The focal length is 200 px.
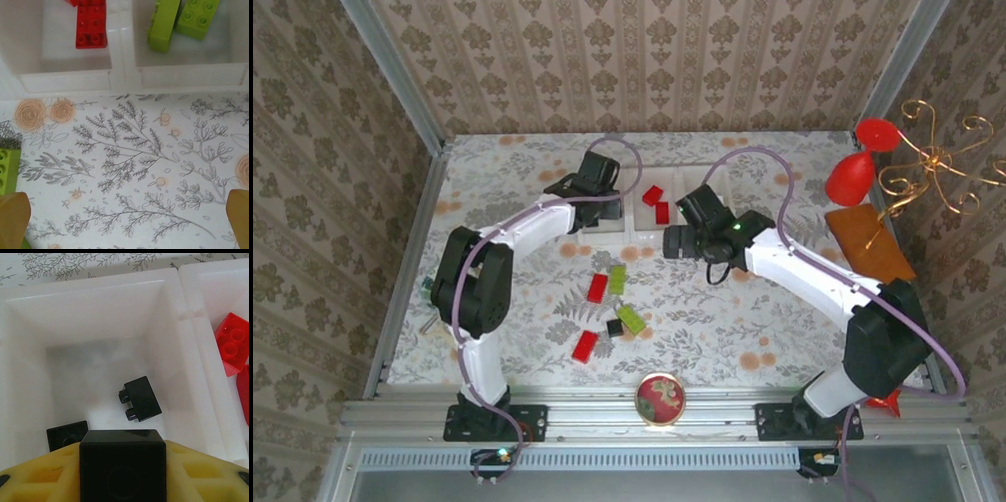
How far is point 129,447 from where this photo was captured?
2.97 inches

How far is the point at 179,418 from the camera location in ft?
0.47

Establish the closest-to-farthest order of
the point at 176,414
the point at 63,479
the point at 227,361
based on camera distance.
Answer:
the point at 63,479, the point at 176,414, the point at 227,361

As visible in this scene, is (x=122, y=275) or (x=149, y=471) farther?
(x=122, y=275)

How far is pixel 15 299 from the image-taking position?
120mm

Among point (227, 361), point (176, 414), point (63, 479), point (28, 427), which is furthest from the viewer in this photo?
point (227, 361)

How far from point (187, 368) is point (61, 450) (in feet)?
0.27

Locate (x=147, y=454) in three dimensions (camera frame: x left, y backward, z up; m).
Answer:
(-0.009, -0.076, -0.029)

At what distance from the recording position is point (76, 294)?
0.13 m

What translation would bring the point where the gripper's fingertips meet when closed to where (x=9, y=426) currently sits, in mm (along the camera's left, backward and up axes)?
(61, -12, 8)

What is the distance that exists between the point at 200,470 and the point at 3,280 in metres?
0.25

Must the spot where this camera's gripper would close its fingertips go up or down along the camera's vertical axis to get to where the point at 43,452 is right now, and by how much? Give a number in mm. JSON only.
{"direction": "down", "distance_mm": 20}

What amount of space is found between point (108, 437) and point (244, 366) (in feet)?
0.50

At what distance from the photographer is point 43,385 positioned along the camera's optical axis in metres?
0.17

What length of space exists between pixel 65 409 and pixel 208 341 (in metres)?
0.13

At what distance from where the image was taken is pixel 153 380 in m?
0.19

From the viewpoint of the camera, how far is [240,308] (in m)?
0.18

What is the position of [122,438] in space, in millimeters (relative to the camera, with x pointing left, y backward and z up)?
(1, -82, -25)

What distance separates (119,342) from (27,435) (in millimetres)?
115

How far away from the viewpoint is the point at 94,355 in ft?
0.64

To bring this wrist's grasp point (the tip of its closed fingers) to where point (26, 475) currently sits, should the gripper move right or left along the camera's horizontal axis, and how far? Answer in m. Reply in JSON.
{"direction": "left", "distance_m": 0.031}

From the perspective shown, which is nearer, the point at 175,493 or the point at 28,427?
the point at 175,493

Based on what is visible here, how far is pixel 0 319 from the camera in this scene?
0.12m

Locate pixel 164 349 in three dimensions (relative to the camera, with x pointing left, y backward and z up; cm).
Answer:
(-3.0, -15.2, 2.1)

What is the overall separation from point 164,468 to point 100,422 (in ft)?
0.37

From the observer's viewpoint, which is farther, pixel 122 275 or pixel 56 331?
pixel 56 331

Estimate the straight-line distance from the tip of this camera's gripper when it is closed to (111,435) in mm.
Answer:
12
